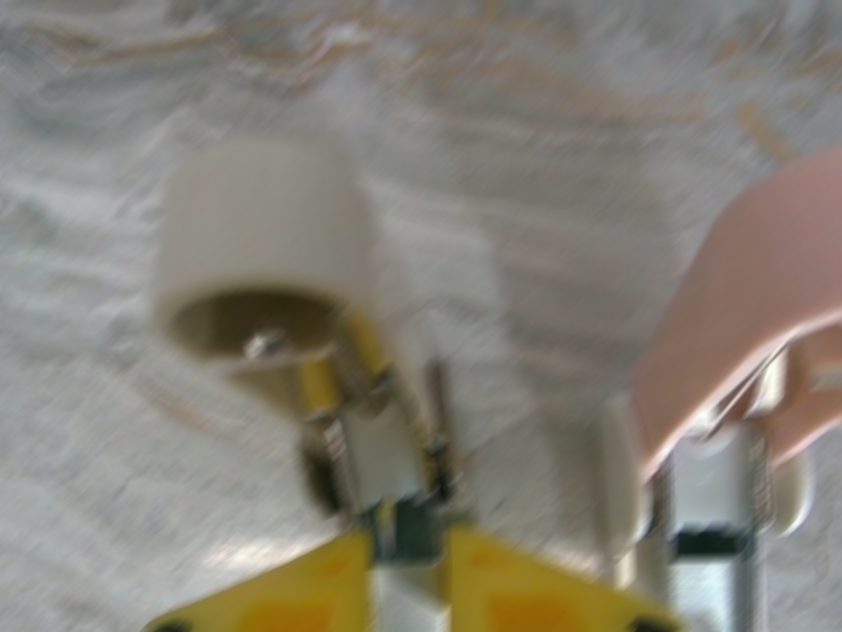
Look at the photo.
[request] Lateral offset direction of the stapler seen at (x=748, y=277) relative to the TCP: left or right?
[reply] right
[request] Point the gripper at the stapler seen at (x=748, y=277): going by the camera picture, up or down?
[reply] up
